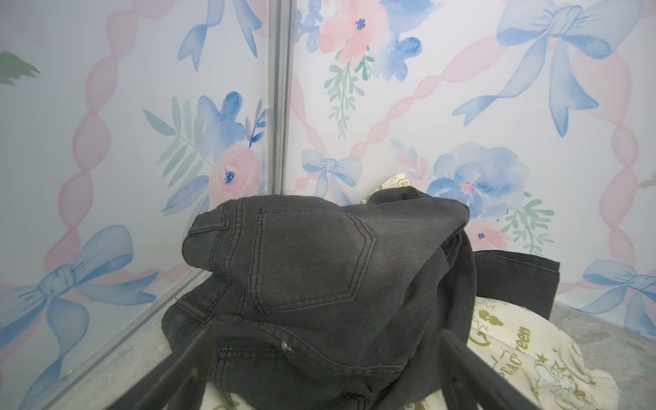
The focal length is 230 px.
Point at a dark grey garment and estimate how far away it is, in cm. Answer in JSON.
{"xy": [312, 255], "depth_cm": 24.1}
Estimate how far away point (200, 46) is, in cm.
29.9
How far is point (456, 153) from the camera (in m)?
0.407
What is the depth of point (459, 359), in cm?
7.7
